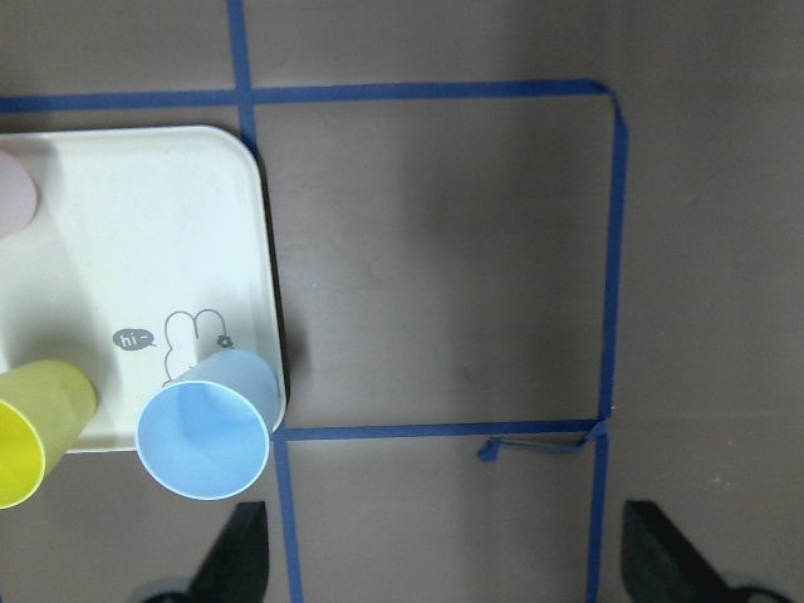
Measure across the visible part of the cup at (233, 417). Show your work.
True span ≈ 9.2 cm
Edges: (151, 475), (278, 386)
Apparent span = √((278 - 151)² + (475 - 386)²) = 155 px
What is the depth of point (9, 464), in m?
0.366
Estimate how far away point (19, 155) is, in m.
0.370
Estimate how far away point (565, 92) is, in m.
0.368
